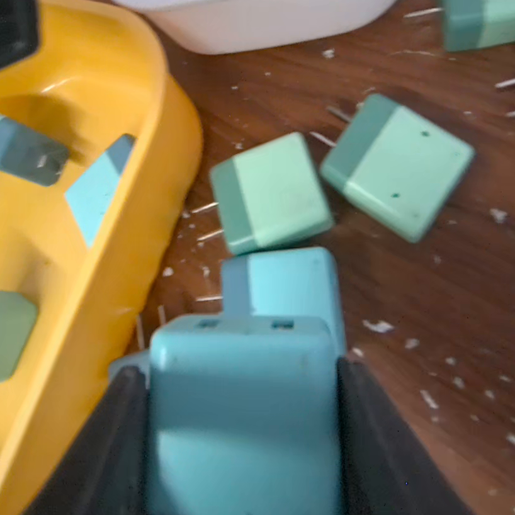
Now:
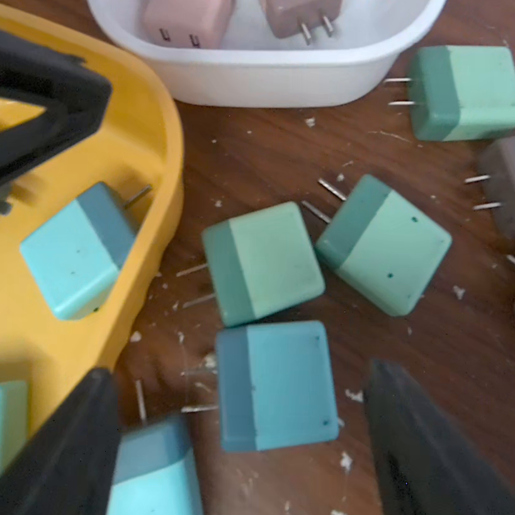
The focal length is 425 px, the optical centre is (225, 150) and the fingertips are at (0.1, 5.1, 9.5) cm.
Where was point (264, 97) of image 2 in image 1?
[271, 33]
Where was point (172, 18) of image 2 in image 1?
out of view
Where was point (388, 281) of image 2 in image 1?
[394, 201]
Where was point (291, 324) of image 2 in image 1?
[293, 251]
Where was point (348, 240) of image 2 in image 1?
[350, 163]
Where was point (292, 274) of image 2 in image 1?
[291, 201]
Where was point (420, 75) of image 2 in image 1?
out of view
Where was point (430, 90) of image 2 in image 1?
out of view
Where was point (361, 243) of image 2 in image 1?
[364, 164]
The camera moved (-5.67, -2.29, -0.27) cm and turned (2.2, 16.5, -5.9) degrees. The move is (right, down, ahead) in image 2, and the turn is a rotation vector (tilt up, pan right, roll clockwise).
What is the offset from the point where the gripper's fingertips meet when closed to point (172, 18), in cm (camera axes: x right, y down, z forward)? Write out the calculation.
Same point in image 1: out of view, so can't triangulate
Depth by eye ~ 24.5 cm
Right of the camera ~ -3.1 cm
Down from the camera ~ -7.1 cm
Offset = (right, down, depth) - fingertips = (-3.1, -7.1, 24.5) - (0.1, 5.1, 9.5) = (-3.2, -12.2, 15.0) cm
If I closed now, would that point be between the fingertips? no
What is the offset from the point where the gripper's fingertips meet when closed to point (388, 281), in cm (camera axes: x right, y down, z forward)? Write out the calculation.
Same point in image 1: (394, 201)
Lens distortion: small
Corrected for the turn = (394, 201) rotated by (-2.2, -16.5, 5.9) degrees = (258, 224)
Shift in x = 258 - 388 = -130 px
Pixels from centre = 258 - 225 = 33 px
Depth = (focal length * move right - pixels from centre * move ahead) / shift = (425 * (-5.67) - 33 * (-0.27)) / (-130) = (-2409.75 - (-8.91)) / (-130) = -2400.84 / (-130) = 18.5 cm
Right of the camera ~ 7.1 cm
Down from the camera ~ 5.3 cm
Offset = (right, down, depth) - fingertips = (7.1, 5.3, 18.5) - (0.1, 5.1, 9.5) = (7.0, 0.2, 9.0) cm
If I closed now, would that point be between the fingertips? no
